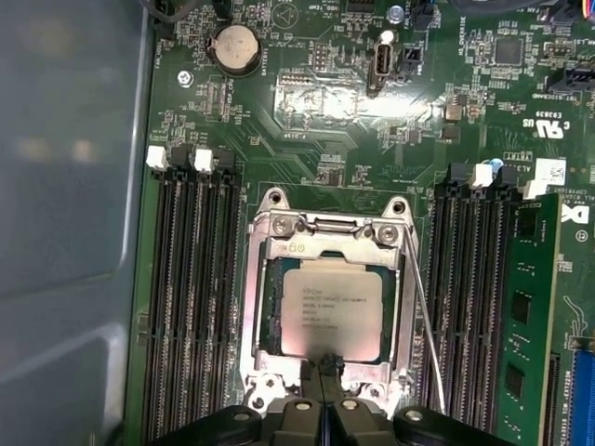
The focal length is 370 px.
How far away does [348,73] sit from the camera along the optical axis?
17.0cm

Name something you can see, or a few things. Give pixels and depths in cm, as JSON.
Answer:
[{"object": "cpu", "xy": [332, 308], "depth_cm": 16.0}]

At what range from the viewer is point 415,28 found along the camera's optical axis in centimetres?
16.7

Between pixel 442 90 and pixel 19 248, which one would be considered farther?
pixel 442 90

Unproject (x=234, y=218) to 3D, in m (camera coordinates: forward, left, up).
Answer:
(0.169, 0.028, 0.004)

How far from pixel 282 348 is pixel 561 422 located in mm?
130

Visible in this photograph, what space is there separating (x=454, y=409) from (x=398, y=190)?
0.102 metres

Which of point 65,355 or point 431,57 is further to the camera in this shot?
point 431,57

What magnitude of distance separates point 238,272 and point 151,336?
51mm

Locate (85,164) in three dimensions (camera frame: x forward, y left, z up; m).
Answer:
(0.134, 0.078, 0.023)

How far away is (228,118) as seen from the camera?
0.564 feet

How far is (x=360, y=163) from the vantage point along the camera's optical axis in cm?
16.9

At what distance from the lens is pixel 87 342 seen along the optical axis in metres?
0.146

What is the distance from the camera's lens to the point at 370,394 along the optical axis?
163 mm

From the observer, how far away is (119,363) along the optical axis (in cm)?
17.1

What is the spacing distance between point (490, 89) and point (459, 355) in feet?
0.399

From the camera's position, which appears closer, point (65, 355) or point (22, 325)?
point (22, 325)

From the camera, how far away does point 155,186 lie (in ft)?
0.557
